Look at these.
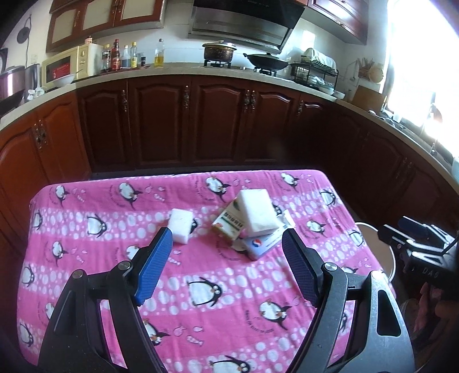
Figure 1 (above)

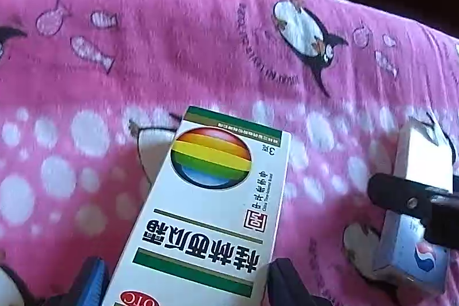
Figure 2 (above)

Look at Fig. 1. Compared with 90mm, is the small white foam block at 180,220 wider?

Nope.

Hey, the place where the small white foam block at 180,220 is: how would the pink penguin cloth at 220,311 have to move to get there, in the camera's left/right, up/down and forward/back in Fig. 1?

75mm left, 125mm up, 94mm forward.

